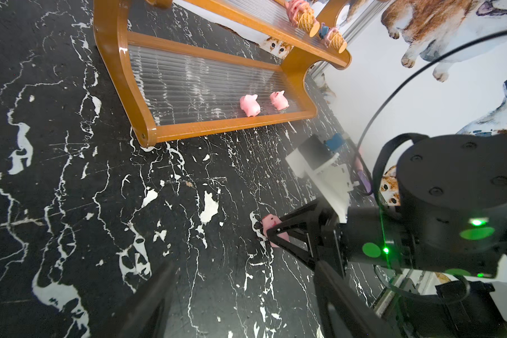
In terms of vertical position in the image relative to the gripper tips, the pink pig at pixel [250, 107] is further up.
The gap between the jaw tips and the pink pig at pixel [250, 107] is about 30 cm.
